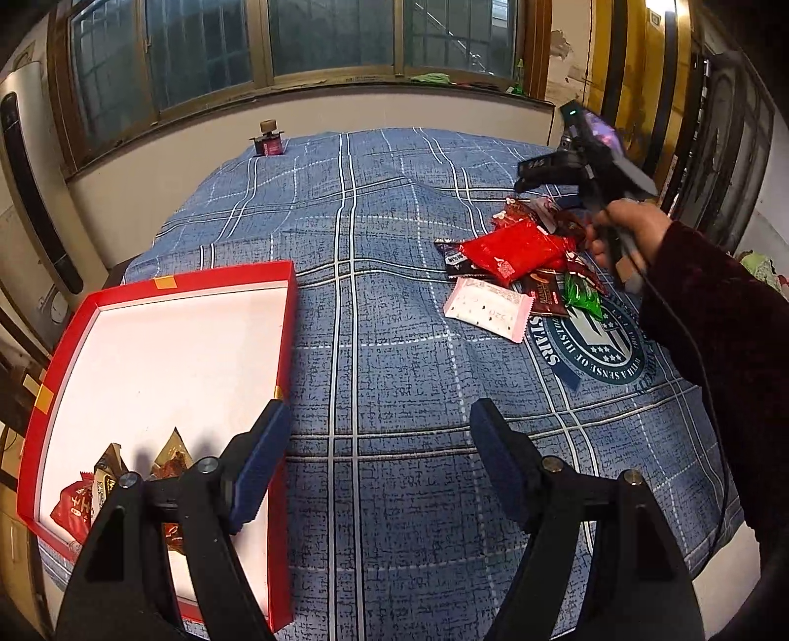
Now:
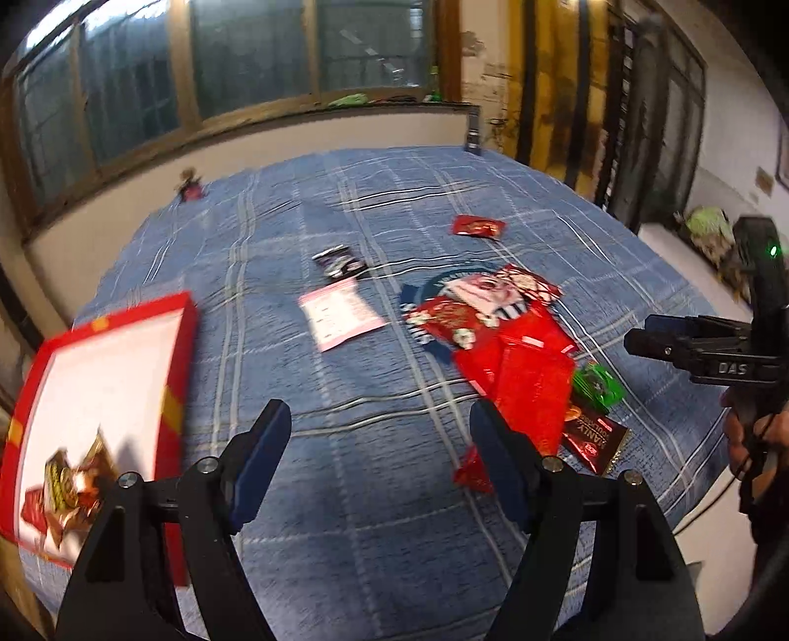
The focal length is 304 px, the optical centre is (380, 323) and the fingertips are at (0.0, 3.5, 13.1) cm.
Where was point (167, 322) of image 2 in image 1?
[259, 293]
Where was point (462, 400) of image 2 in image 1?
[588, 426]
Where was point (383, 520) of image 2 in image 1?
[512, 545]
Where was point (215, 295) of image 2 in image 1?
[318, 269]
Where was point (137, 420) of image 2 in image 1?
[219, 414]
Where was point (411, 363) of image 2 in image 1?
[542, 386]
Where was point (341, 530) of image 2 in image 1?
[477, 557]
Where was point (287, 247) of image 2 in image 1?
[402, 228]
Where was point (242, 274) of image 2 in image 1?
[353, 250]
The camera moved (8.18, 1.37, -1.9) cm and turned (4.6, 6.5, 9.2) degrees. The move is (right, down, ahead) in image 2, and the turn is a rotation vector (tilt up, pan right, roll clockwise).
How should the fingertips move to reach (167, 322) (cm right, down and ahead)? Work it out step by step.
Match in image 1: (259, 293)
Lens distortion: too large to triangulate
Depth by eye: about 25.9 cm
Right of the camera: about -22.0 cm
Down from the camera: about -0.1 cm
Offset = (right, down, depth) - fingertips = (-22.0, -0.1, 25.9) - (0.0, 3.5, 13.1) = (-22.0, -3.6, 12.8) cm
Is that point where the fingertips would close? no
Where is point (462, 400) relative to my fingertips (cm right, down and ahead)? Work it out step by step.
Match in image 1: (588, 426)
Lens distortion: too large to triangulate
Depth by eye: about 20.1 cm
Right of the camera: about 5.7 cm
Down from the camera: about 5.4 cm
Offset = (right, down, depth) - fingertips = (5.7, 5.4, 20.1) - (0.0, 3.5, 13.1) = (5.7, 1.9, 7.0) cm
Is that point where the fingertips would close? no
